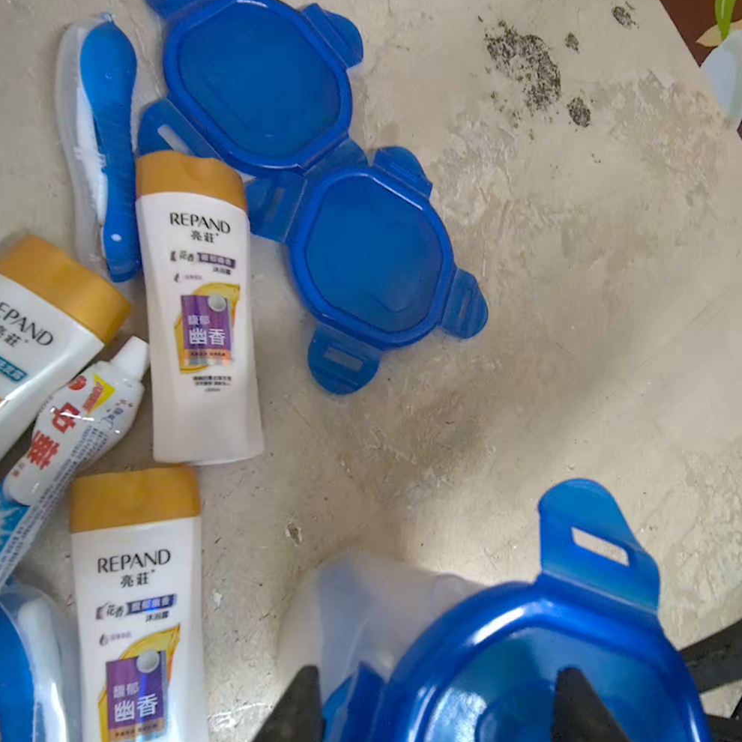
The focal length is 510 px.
Prompt: What about the toothpaste tube at (85,418), within 10 cm of the jaw tips?
Response: Nope

Prompt: What about the blue clip lid at (259,59), within 10 cm of the jaw tips?
Response: Nope

